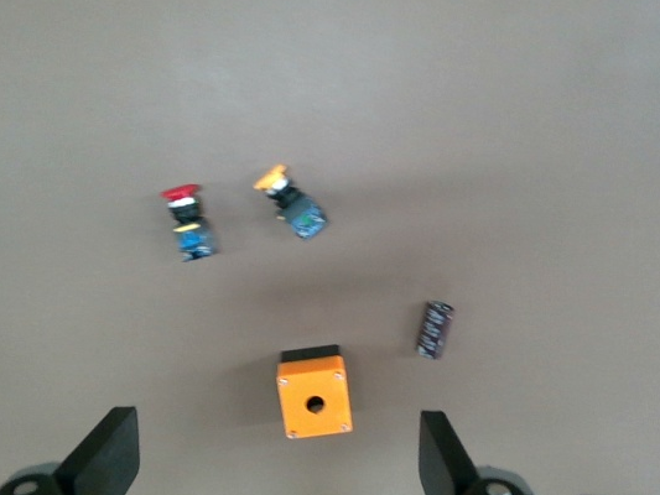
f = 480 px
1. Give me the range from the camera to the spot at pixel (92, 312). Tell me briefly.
54.8 cm from the camera.
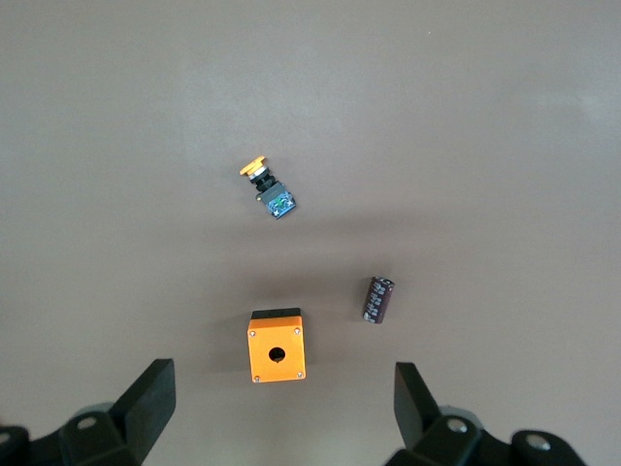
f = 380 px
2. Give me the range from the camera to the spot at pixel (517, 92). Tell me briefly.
50.9 cm from the camera.
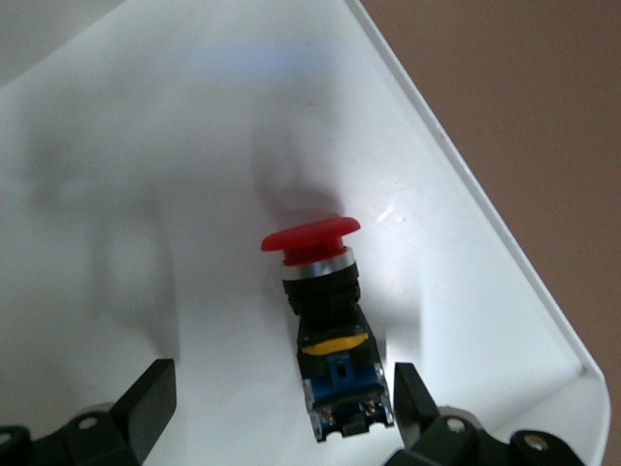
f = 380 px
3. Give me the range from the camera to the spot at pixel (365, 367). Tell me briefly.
14.3 cm from the camera.
